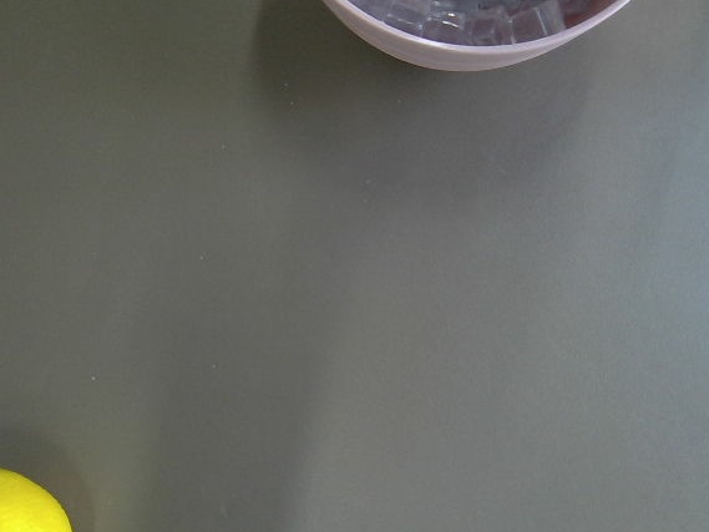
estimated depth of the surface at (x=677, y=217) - 13.5 in
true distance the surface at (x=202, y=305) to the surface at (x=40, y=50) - 7.3 in
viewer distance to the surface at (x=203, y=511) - 13.3 in
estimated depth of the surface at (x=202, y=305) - 13.6 in
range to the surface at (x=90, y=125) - 13.8 in
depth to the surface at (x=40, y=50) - 14.0 in
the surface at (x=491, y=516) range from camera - 13.2 in
